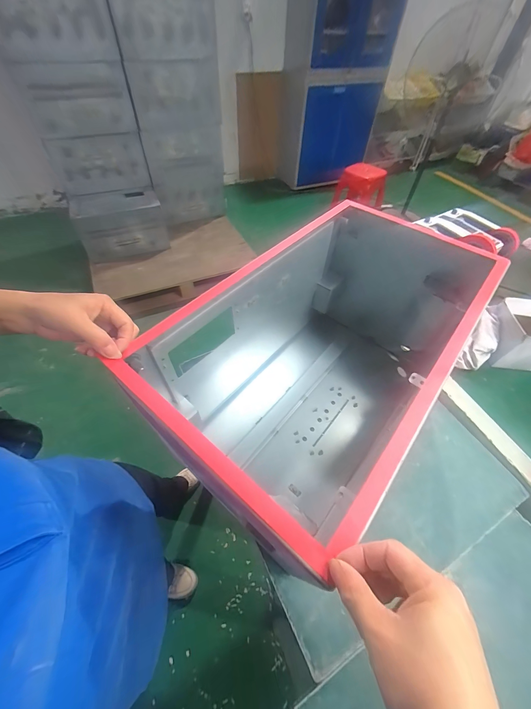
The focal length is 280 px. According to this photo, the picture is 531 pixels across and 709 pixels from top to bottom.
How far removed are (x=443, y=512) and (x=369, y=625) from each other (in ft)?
1.532

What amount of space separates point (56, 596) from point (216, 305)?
0.332 metres

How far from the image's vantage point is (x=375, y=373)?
2.195 feet

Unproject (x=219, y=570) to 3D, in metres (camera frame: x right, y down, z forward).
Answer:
(-0.172, 0.797, 1.029)

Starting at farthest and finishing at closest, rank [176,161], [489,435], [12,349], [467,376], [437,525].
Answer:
[176,161], [12,349], [467,376], [489,435], [437,525]

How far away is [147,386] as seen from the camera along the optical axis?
0.949 ft

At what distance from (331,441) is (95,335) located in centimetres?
47.0

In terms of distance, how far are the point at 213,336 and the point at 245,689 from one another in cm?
115.0

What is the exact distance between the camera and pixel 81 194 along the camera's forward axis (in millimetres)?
1666

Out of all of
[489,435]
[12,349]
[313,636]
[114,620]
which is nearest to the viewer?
[114,620]

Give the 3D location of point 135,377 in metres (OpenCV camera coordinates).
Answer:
(-0.137, 0.025, 0.294)

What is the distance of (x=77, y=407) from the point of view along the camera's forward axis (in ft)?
4.654

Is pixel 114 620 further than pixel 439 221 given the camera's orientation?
No

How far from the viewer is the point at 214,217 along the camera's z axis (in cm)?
228.9

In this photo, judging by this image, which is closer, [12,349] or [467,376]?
[467,376]

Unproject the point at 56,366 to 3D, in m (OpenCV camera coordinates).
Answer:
(-1.141, 0.063, 1.516)

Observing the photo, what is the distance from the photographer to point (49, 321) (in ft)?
0.937

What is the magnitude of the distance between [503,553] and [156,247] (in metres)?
2.155

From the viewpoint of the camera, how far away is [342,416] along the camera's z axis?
613 mm

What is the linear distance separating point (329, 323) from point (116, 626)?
70.8cm

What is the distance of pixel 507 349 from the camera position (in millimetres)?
661

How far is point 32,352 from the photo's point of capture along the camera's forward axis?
4.931 ft

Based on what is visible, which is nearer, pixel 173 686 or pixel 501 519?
pixel 501 519
